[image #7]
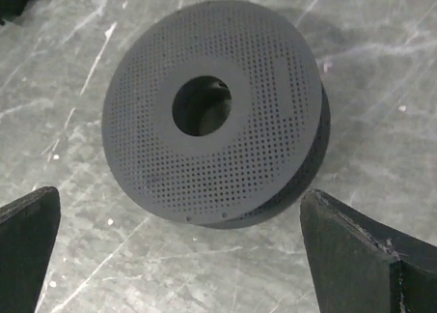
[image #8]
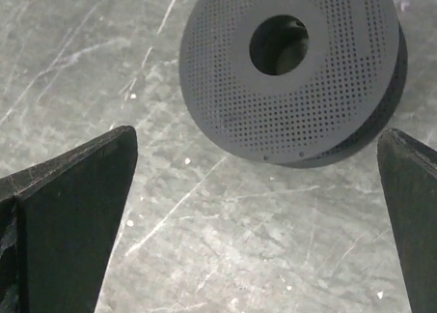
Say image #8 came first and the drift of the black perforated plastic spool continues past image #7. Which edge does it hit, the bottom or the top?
The bottom
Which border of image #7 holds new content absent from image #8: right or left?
Right
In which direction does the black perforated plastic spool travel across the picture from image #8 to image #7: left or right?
Left
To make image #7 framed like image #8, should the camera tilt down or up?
Down
